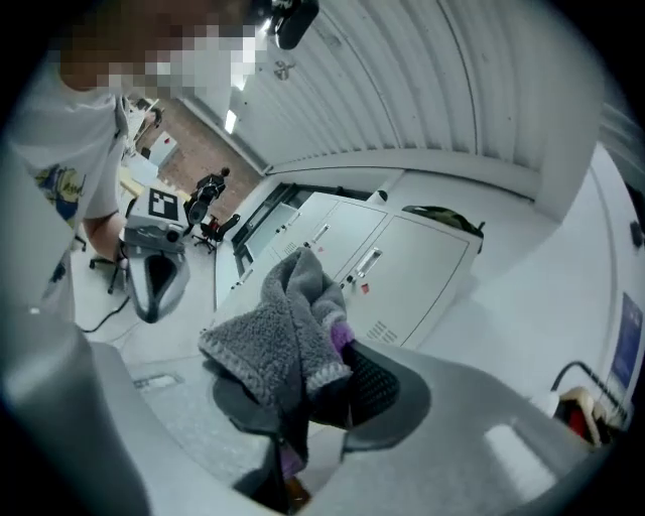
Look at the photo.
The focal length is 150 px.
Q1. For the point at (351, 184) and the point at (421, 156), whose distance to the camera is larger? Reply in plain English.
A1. The point at (351, 184) is the more distant one.

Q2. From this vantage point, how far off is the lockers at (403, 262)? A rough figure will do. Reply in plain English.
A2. Looks like 0.4m.

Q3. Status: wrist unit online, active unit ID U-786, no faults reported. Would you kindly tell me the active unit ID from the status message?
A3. U-786

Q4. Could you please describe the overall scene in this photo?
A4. This is a wide fisheye view of a bright indoor room with pale walls, light grey cabinets and some office chairs in the background. In the foreground, dark gripper jaws hold a fuzzy grey cloth. On the left, someone in a white T-shirt, with their face pixelated, is holding a device with a black-and-white square marker on it.

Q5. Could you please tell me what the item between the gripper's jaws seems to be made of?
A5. It seems to be made of a soft, fuzzy textile, much like fleece or towelling.

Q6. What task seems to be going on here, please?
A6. Picking up or handling a cloth

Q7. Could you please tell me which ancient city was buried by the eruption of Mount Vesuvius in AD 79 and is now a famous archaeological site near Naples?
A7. The city was Pompeii.

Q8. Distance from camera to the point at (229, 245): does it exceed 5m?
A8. No

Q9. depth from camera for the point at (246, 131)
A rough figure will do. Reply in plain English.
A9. Looks like 3.2m.

